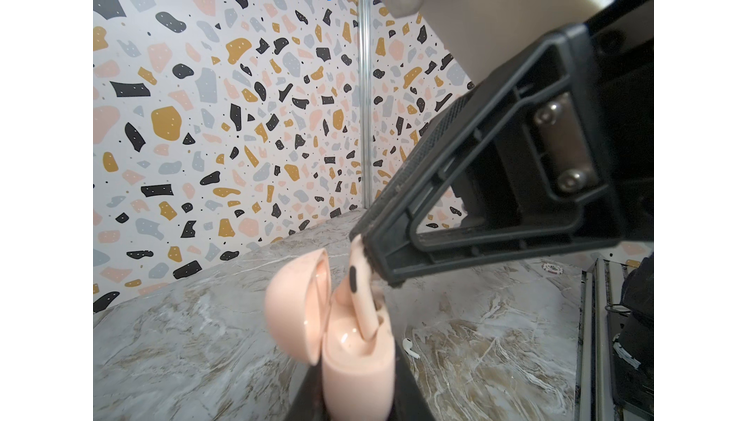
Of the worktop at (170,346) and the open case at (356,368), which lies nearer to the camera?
the open case
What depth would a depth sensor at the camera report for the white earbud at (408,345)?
0.373 m
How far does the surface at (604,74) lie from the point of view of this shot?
0.080 m
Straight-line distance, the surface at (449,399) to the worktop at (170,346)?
0.440 m
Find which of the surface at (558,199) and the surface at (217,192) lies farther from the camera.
the surface at (217,192)
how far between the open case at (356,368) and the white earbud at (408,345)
0.362 m
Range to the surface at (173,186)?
0.509 m
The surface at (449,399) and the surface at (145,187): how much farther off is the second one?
0.170 m
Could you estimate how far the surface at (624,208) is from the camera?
0.080 m
